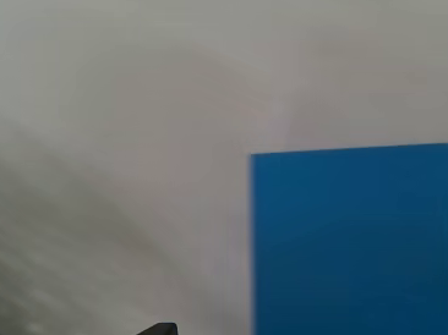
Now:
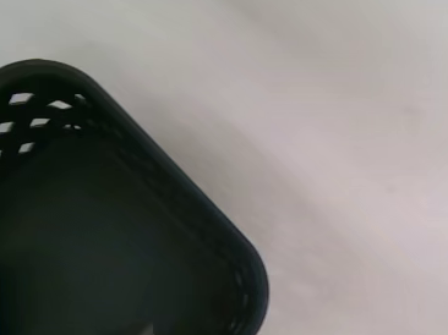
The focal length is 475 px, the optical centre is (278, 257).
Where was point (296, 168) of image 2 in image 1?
[159, 207]
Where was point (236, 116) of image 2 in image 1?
[61, 138]
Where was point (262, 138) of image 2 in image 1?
[102, 167]
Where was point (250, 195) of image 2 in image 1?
[90, 263]
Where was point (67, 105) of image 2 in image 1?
out of view
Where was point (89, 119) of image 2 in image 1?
out of view
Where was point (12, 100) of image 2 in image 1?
out of view
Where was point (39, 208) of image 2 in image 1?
out of view
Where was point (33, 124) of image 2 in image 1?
out of view
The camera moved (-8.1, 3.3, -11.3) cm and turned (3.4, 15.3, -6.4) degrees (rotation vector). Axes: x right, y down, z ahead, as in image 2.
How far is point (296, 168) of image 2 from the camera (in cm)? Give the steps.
Match in image 1: (159, 207)
Lens distortion: small
With the camera's turn undone = (159, 207) rotated by (-3.4, -15.3, 6.4) degrees = (18, 210)
Parallax in x = 18 - 296 = -278 px
Pixels from centre = 18 - 278 = -260 px
Depth = (focal length * move right - pixels from centre * move ahead) / parallax = (475 * (-8.1) - (-260) * (-11.3)) / (-278) = (-3847.5 - 2938) / (-278) = -6785.5 / (-278) = 24.4 cm
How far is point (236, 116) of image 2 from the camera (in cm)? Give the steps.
Match in image 1: (61, 138)
Lens distortion: small
With the camera's turn undone = (61, 138) rotated by (-3.4, -15.3, 6.4) degrees = (-96, 115)
Parallax in x = -96 - 236 = -332 px
Pixels from centre = -96 - 278 = -374 px
Depth = (focal length * move right - pixels from centre * move ahead) / parallax = (475 * (-8.1) - (-374) * (-11.3)) / (-332) = (-3847.5 - 4226.2) / (-332) = -8073.7 / (-332) = 24.3 cm
